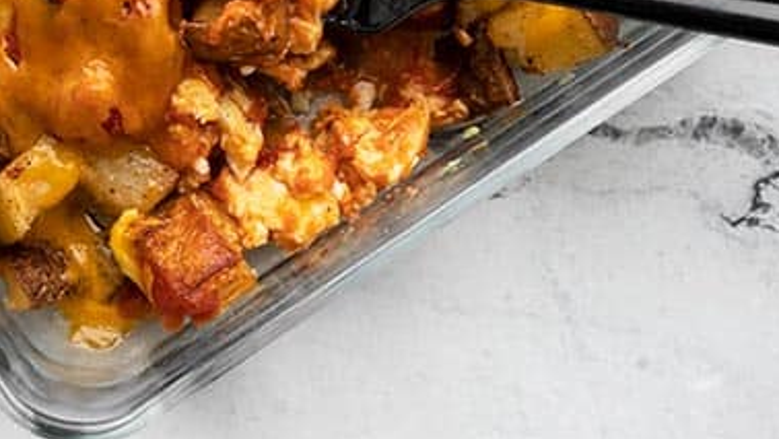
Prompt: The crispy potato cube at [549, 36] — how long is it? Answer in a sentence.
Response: At its longest, the crispy potato cube at [549, 36] measures roughly 2.7 centimetres.

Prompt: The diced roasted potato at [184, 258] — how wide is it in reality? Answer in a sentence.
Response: Side to side, the width of the diced roasted potato at [184, 258] is about 2.4 centimetres.

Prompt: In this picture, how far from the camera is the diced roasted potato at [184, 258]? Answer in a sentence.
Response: From the lens, the diced roasted potato at [184, 258] is about 56.4 centimetres away.

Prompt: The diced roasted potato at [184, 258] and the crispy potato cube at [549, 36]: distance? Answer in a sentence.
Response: Between the diced roasted potato at [184, 258] and the crispy potato cube at [549, 36], the distance is 8.8 centimetres.

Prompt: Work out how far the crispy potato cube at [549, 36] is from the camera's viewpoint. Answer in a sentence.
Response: From the viewpoint of this photo, the crispy potato cube at [549, 36] is 58.8 centimetres away.

